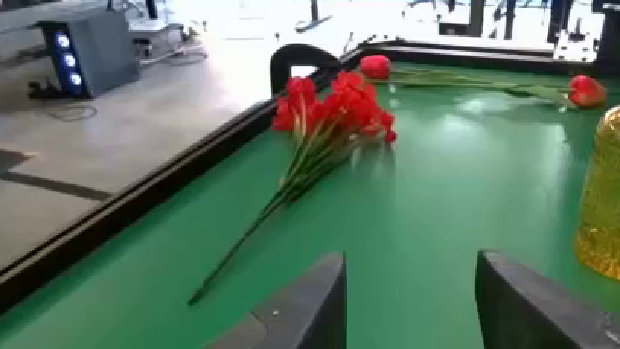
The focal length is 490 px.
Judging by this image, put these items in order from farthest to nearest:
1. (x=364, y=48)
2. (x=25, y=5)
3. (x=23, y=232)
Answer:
(x=25, y=5), (x=23, y=232), (x=364, y=48)

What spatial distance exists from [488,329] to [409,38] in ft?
2.548

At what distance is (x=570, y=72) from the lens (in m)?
0.642

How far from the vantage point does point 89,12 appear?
330.8cm

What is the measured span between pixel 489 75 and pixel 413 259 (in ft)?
1.391

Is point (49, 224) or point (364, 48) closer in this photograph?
point (364, 48)

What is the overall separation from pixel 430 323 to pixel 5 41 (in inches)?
153.03

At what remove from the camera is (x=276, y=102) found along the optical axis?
586 millimetres

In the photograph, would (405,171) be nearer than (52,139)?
Yes

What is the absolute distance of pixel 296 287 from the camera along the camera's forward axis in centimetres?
8.6

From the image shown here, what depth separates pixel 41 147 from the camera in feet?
8.917

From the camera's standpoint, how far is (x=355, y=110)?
477 millimetres

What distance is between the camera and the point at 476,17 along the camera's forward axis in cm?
196.5

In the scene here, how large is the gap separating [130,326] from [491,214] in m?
0.265

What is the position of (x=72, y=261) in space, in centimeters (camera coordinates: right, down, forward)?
(-16.5, 6.1, 36.5)

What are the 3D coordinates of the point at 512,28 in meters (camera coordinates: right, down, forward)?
(1.253, -0.904, 2.940)

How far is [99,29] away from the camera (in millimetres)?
3343

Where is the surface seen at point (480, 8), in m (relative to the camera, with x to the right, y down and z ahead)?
(0.687, -0.667, 1.929)

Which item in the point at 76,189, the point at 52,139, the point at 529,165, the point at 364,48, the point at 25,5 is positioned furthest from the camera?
the point at 25,5

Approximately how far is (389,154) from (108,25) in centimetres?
336.1

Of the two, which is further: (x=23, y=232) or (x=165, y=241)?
(x=23, y=232)

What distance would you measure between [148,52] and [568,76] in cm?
393.4

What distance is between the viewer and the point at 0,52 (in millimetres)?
3460
